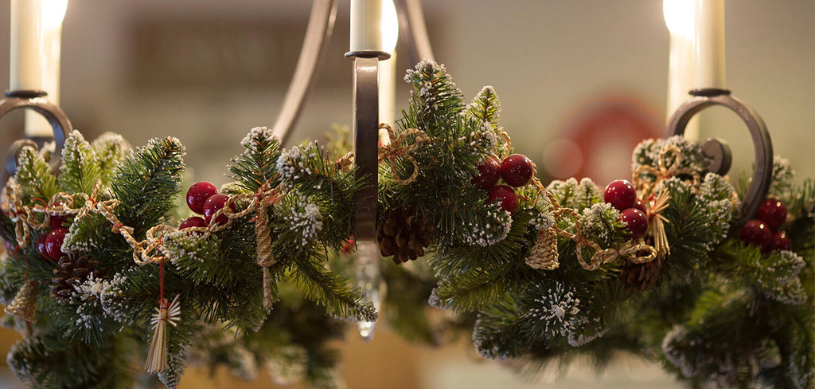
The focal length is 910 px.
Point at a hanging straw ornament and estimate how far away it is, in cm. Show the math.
Location: (161, 334)
Opposite edges: (151, 372), (176, 294)
Apparent size = sqrt((176 - 151)**2 + (372 - 294)**2) = 82 px
True size ~ 6.3 cm
Distance from the camera = focal length * true size / apparent size = 910 * 6.3 / 82 = 69.9 cm
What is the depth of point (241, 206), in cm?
73.0
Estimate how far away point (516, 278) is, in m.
0.79
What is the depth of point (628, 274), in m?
0.80
